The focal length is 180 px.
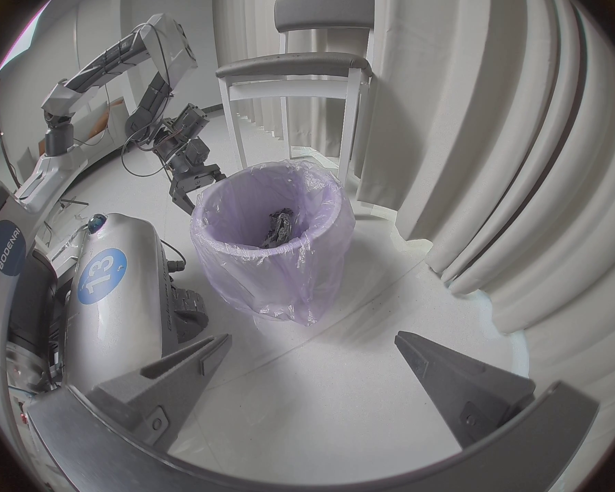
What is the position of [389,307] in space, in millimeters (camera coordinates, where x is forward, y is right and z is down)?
(389, 196, 148)

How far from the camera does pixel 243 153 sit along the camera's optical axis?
0.54 m

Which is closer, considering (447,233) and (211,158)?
(447,233)

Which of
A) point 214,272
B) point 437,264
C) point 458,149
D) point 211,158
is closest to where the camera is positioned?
point 214,272

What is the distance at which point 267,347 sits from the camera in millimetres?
340

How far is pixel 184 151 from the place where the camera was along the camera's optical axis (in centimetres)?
26.5

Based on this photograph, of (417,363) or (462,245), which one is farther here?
(462,245)

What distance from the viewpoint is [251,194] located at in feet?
1.20

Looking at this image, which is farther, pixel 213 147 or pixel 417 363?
pixel 213 147

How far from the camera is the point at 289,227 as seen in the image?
1.258 ft

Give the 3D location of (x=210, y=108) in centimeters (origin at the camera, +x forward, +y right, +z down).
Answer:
(208.5, -148.1, -208.9)

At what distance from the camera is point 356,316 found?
38.0 centimetres

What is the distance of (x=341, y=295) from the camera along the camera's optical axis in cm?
41.4

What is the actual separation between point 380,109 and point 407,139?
107 mm

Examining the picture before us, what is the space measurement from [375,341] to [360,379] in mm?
86

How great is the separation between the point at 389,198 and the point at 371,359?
481 millimetres

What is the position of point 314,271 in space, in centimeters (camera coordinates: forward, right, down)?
(22.2, 0.9, 3.2)

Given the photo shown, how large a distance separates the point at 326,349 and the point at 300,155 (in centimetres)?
88.8

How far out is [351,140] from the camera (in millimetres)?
378

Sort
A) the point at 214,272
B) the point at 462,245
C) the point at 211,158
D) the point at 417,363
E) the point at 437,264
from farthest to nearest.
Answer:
1. the point at 211,158
2. the point at 437,264
3. the point at 462,245
4. the point at 214,272
5. the point at 417,363

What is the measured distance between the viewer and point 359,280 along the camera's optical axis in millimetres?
438

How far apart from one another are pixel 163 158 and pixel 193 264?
30.4 centimetres

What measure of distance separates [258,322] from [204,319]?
11.8cm
